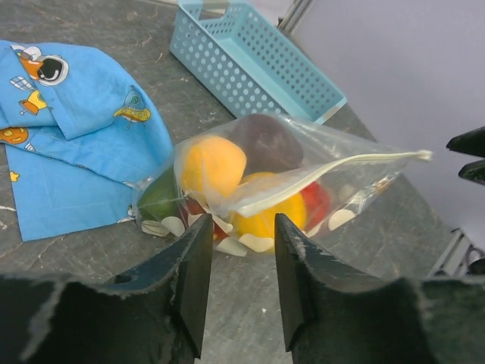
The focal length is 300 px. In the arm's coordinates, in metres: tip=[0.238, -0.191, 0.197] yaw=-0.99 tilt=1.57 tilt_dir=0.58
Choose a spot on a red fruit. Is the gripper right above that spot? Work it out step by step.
Red fruit: at (317, 199)
Where the gripper would land: (242, 219)
Error right in the image ≈ 0.109 m
Error up in the image ≈ 0.085 m
Image right, in the arm's axes = (cos(yaw), sin(yaw)) = (cos(-0.99), sin(-0.99)) = (0.549, -0.836)
Image up, in the arm's axes = (-sin(yaw), cos(yaw)) = (0.836, 0.549)
Move = error right × image right + error up × image up = 0.109 × (0.549, -0.836) + 0.085 × (0.836, 0.549) = (0.131, -0.044) m
Target = tip + move = (0.238, -0.191) + (0.131, -0.044) = (0.369, -0.235) m
Length of the move = √(0.131² + (-0.044)²) = 0.138 m
Lined up (within 0.02 m)? 0.138 ≥ 0.02, so no
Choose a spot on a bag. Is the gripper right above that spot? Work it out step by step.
Bag: at (260, 166)
Where the gripper would land: (242, 219)
Error right in the image ≈ 0.054 m
Error up in the image ≈ 0.113 m
Image right, in the arm's axes = (cos(yaw), sin(yaw)) = (cos(-0.99), sin(-0.99)) = (0.549, -0.836)
Image up, in the arm's axes = (-sin(yaw), cos(yaw)) = (0.836, 0.549)
Move = error right × image right + error up × image up = 0.054 × (0.549, -0.836) + 0.113 × (0.836, 0.549) = (0.124, 0.017) m
Target = tip + move = (0.238, -0.191) + (0.124, 0.017) = (0.362, -0.174) m
Length of the move = √(0.124² + 0.017²) = 0.125 m
Lined up (within 0.02 m)? 0.125 ≥ 0.02, so no
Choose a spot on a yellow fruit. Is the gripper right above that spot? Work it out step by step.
Yellow fruit: at (213, 161)
Where the gripper would land: (242, 219)
Error right in the image ≈ 0.003 m
Error up in the image ≈ 0.088 m
Image right, in the arm's axes = (cos(yaw), sin(yaw)) = (cos(-0.99), sin(-0.99)) = (0.549, -0.836)
Image up, in the arm's axes = (-sin(yaw), cos(yaw)) = (0.836, 0.549)
Move = error right × image right + error up × image up = 0.003 × (0.549, -0.836) + 0.088 × (0.836, 0.549) = (0.075, 0.046) m
Target = tip + move = (0.238, -0.191) + (0.075, 0.046) = (0.313, -0.145) m
Length of the move = √(0.075² + 0.046²) = 0.088 m
Lined up (within 0.02 m)? 0.088 ≥ 0.02, so no
